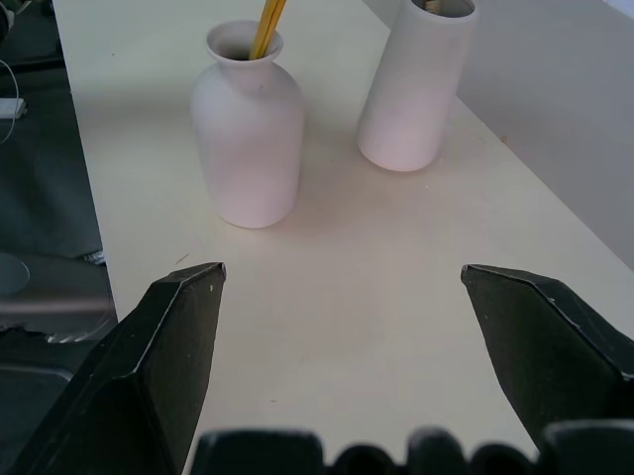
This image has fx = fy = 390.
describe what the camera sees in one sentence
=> Two black gripper fingers are open over a cream tabletop, with two pale vases further back, one holding yellow sticks.
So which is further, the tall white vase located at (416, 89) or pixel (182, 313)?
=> It's the tall white vase located at (416, 89).
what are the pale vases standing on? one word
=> Table
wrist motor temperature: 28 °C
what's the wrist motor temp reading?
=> The wrist motor is at 28 °C.
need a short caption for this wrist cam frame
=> Gripper facing two pale vases
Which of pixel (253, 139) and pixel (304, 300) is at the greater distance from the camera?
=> Pixel (304, 300), I'd say.
